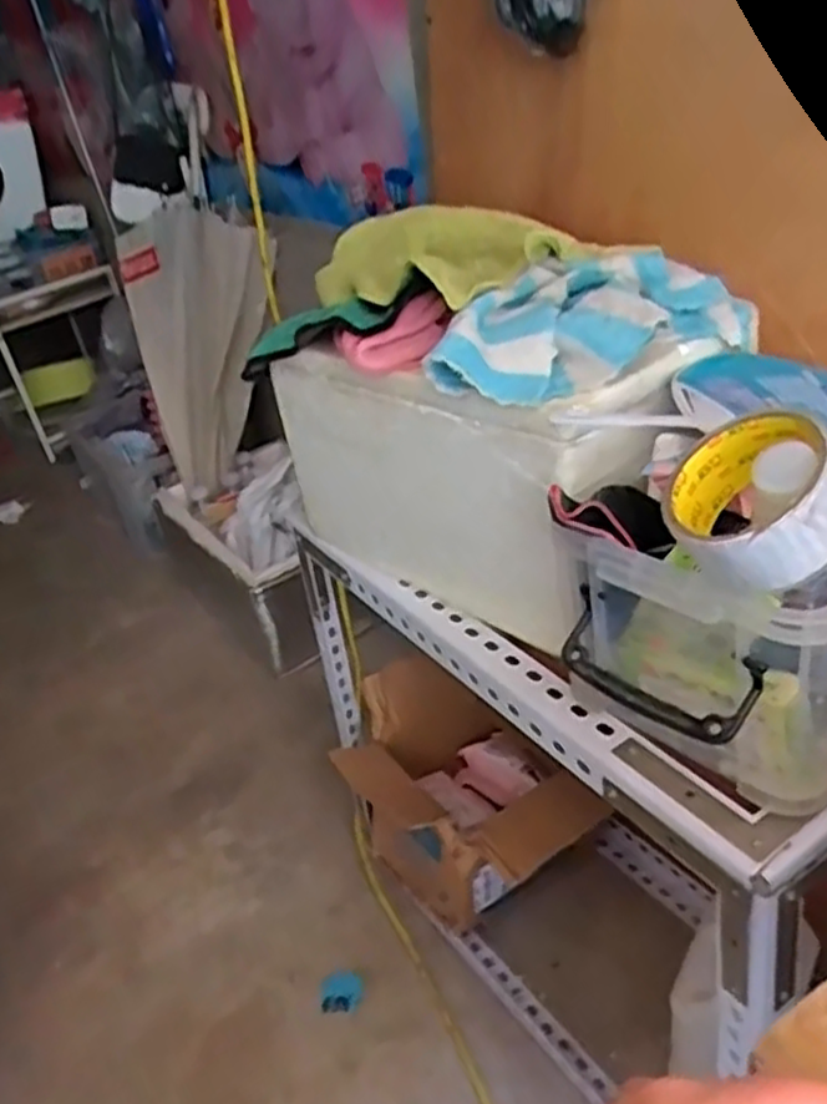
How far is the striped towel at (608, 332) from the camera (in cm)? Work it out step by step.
Edge pixels: (433, 383), (748, 301)
Physical span: about 22.6 cm
Span in pixels = sqrt((748 - 433)^2 + (383 - 301)^2) = 325 px
Focal length: about 880 px
Distance = focal length * physical span / span in pixels = 880 * 22.6 / 325 = 61.2 cm
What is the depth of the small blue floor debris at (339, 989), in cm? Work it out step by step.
Edge pixels: (319, 991), (363, 991)
Physical span: about 5.2 cm
Span in pixels = 363 - 319 = 44 px
Distance = focal length * physical span / span in pixels = 880 * 5.2 / 44 = 104.0 cm
